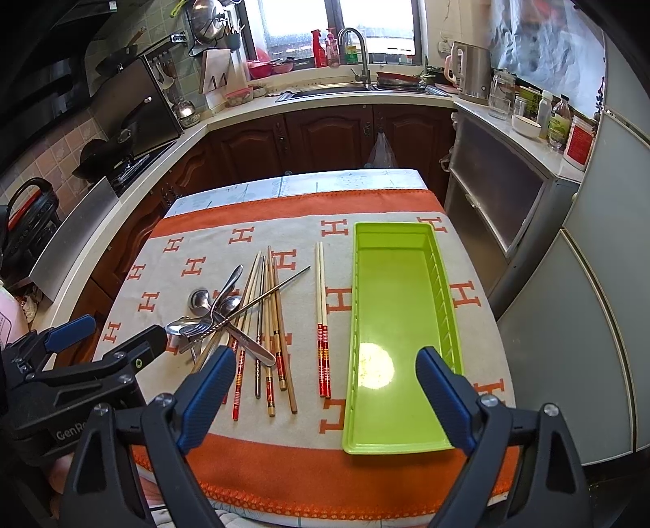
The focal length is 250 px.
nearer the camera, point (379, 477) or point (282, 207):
point (379, 477)
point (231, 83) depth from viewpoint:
99 centimetres
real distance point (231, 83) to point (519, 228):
152 centimetres
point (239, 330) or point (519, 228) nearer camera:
point (239, 330)
